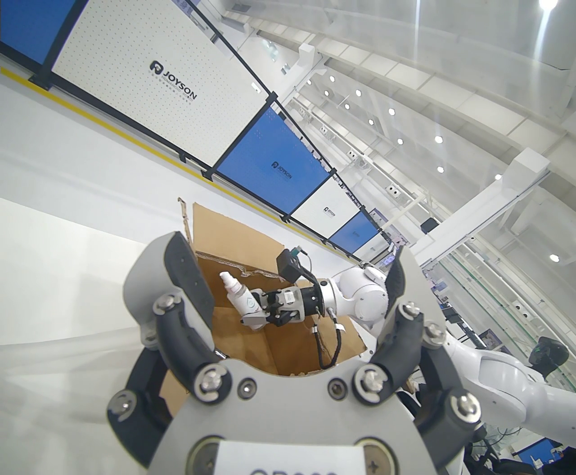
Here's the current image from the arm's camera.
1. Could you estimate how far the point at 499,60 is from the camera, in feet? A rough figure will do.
Its depth is about 16 ft.
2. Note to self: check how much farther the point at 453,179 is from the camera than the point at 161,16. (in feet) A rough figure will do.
The point at 453,179 is 20 ft farther back.
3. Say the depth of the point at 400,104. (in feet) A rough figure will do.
26 ft, roughly.
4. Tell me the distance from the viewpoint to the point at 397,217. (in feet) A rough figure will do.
About 24 ft.
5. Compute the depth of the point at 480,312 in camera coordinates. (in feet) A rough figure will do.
24 ft or so.
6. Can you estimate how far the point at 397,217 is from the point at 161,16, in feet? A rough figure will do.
Somewhere around 25 ft.
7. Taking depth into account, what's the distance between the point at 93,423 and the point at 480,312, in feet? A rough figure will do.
Around 33 ft.
